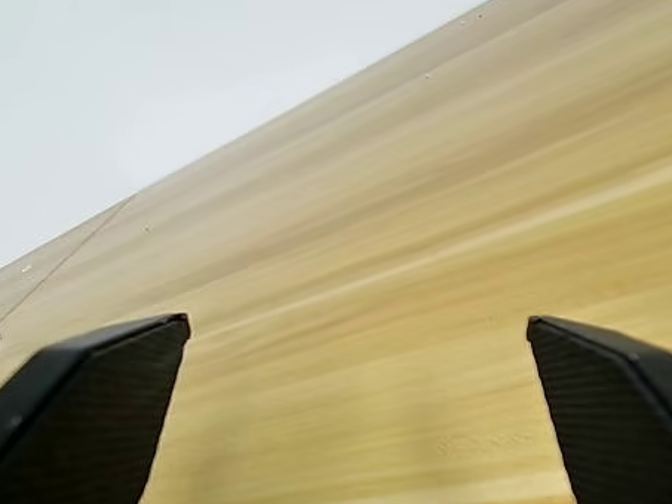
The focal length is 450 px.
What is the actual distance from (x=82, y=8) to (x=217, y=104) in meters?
0.189

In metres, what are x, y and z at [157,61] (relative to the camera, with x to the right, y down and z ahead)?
(-0.236, -0.252, 0.618)

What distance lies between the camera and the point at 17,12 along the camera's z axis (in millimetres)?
590

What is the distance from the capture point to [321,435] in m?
0.177

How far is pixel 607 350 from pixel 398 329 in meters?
0.137

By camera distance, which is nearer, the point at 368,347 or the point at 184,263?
the point at 368,347

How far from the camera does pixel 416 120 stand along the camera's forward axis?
0.394 m

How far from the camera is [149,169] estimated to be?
698mm

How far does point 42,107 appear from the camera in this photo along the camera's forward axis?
0.654 m

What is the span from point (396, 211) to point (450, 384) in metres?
0.145

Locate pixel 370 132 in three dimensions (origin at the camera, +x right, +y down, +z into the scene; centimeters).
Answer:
(3.3, -11.2, 42.9)

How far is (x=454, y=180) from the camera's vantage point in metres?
0.282

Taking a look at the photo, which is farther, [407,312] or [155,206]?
[155,206]

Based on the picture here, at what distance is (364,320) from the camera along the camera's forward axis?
22.0 cm

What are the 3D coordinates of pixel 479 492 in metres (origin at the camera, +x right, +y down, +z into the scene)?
(0.043, 0.072, 0.130)

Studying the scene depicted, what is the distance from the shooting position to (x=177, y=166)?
2.313 ft

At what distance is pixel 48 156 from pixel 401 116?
0.558m

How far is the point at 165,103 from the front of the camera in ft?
2.125

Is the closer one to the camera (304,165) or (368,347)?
(368,347)

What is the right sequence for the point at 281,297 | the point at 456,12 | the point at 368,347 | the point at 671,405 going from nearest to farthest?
the point at 671,405
the point at 368,347
the point at 281,297
the point at 456,12

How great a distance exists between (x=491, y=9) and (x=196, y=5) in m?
0.357

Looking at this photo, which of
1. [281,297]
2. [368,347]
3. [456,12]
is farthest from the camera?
[456,12]

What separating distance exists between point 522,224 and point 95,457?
0.201m
